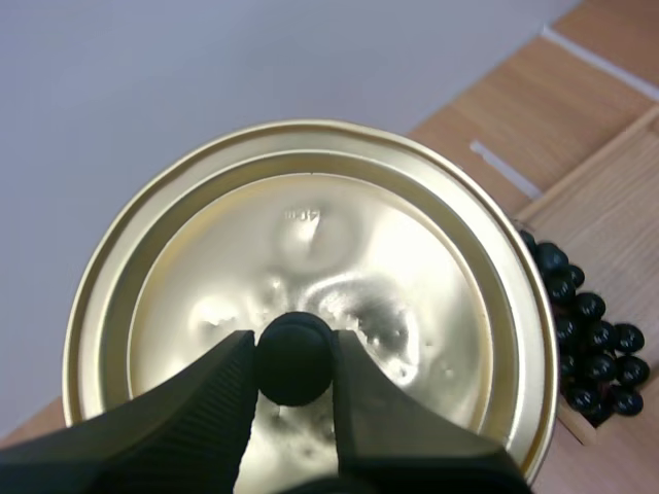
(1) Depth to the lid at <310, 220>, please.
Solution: about 15.7 cm
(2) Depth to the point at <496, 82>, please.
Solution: about 37.8 cm
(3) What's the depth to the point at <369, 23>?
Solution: about 29.8 cm
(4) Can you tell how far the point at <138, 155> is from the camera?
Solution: about 26.7 cm
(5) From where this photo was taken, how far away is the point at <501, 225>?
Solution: about 14.1 cm
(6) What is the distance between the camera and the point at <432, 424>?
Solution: about 6.4 cm
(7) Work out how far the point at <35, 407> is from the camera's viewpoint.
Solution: about 34.1 cm
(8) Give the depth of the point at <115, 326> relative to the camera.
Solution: about 15.3 cm
